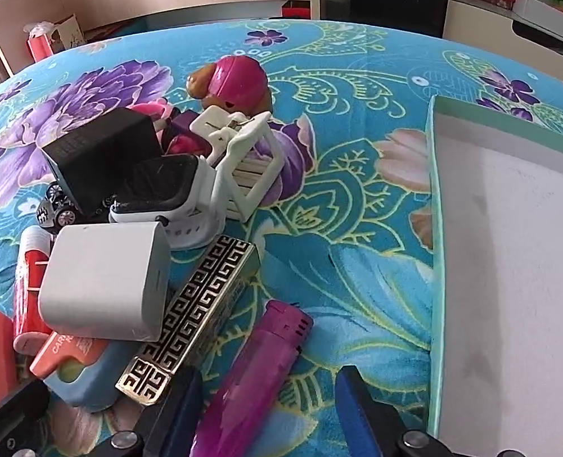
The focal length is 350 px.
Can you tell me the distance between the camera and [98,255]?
0.108m

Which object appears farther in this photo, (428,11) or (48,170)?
(428,11)

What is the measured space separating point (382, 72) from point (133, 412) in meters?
0.296

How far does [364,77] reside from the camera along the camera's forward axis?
260 mm

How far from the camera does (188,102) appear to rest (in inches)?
9.83

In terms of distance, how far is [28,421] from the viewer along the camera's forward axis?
95 mm

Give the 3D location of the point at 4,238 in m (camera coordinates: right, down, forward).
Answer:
(-0.182, -0.002, 0.175)

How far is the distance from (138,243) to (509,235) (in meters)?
0.178

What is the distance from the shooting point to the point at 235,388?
11.1 centimetres

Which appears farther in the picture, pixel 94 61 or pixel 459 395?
pixel 94 61

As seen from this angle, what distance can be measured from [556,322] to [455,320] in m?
0.060

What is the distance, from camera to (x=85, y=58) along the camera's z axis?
1.198ft

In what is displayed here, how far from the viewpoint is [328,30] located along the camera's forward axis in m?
0.324

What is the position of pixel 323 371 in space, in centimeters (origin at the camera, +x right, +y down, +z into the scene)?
(1.6, 5.3, 12.0)

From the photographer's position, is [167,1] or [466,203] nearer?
[466,203]

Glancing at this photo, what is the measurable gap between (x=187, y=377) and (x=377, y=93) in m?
0.236

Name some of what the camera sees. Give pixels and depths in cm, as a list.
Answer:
- magenta lighter (249,400): 10.8 cm
- mint-rimmed white tray (441,237): 12.4 cm

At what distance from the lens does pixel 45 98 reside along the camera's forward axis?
0.305 meters
